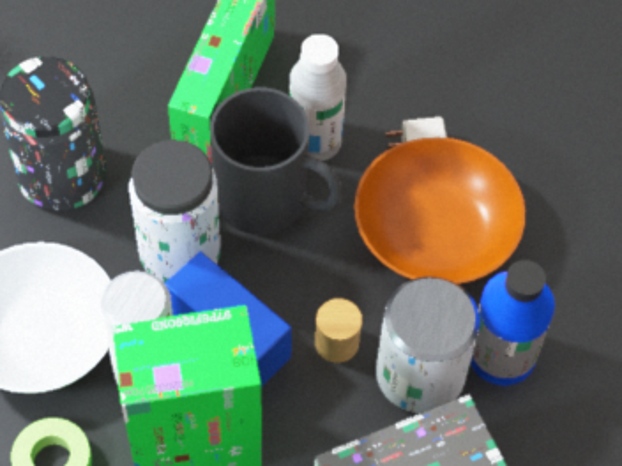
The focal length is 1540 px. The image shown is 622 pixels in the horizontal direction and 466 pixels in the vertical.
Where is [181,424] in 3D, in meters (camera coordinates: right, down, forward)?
(-0.096, 0.142, 1.139)

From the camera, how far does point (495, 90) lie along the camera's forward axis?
1432 mm

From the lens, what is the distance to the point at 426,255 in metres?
1.340

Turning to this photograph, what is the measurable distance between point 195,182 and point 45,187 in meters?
0.170

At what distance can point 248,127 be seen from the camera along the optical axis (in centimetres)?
134.4

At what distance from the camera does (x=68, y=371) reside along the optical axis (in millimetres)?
1270

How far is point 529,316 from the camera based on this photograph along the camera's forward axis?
3.915ft

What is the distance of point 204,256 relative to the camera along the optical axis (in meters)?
1.270

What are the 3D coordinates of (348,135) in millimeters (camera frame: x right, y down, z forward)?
(35, -89, 1404)

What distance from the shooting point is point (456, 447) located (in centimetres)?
117.5

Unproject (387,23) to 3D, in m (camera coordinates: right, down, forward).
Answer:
(0.073, -0.199, 1.468)

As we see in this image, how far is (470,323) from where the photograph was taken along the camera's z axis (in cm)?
119.0

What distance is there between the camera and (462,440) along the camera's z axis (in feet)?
3.866
